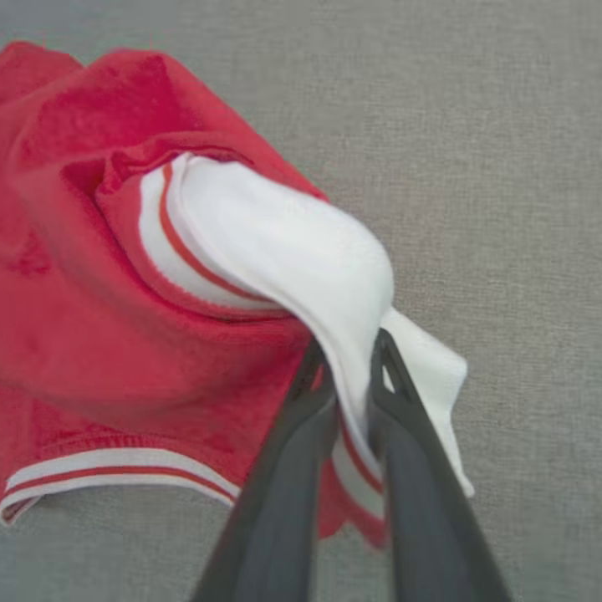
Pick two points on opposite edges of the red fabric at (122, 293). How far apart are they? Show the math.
Physical size ≈ 15.1 cm
Edges: (99, 60), (137, 446)
Apparent size = √((137 − 99)² + (446 − 60)²) = 388 px
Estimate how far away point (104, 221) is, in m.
0.121
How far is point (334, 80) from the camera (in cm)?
23.6
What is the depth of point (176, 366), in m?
0.127
